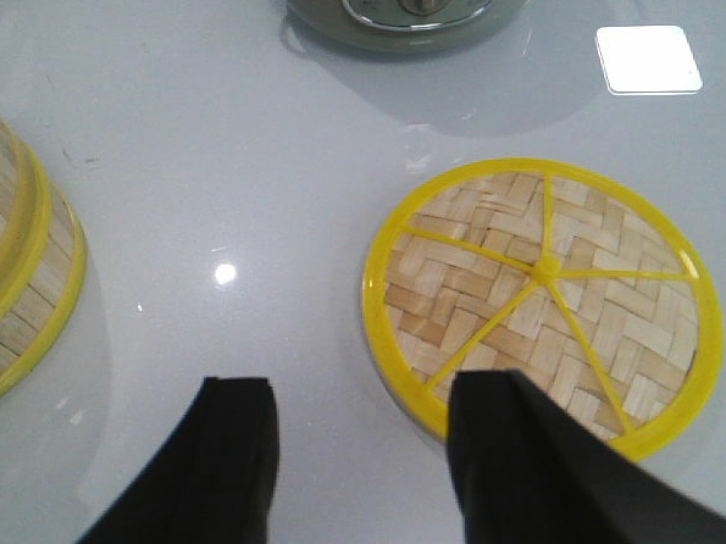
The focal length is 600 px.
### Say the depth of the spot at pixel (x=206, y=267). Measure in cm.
42.4 centimetres.

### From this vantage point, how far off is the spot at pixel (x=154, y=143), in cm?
48.2 centimetres.

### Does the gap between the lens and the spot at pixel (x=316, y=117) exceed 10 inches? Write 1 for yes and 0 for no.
1

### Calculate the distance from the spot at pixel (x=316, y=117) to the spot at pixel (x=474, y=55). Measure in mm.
151 millimetres.

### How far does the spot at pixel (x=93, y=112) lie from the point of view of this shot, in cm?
49.9 centimetres.

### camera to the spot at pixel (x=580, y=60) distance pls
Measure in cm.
51.5 centimetres.

